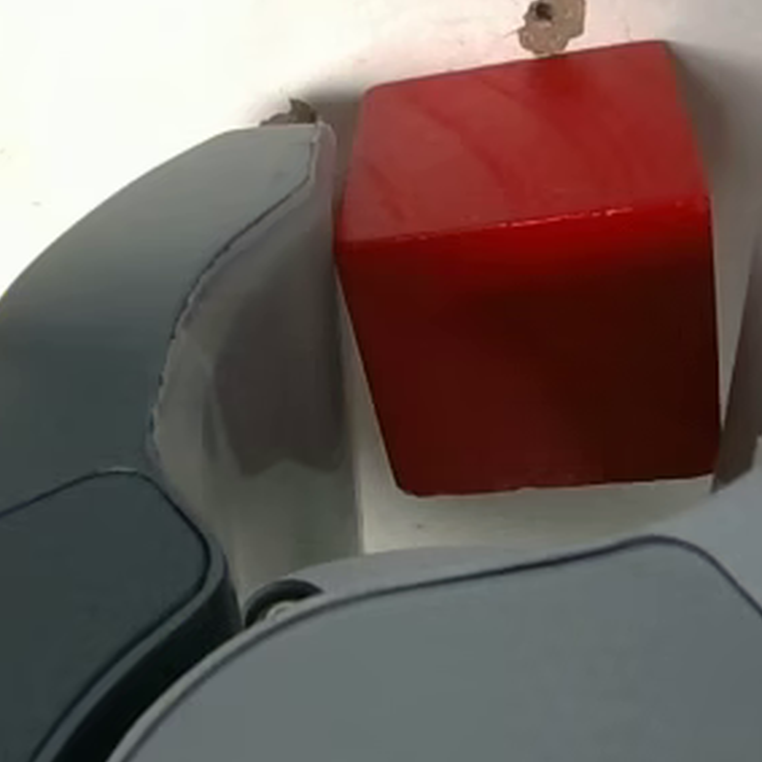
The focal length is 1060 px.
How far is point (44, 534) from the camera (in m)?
0.072
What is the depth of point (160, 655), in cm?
6.4
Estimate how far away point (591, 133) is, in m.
0.118
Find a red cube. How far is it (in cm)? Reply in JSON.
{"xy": [526, 243], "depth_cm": 10.7}
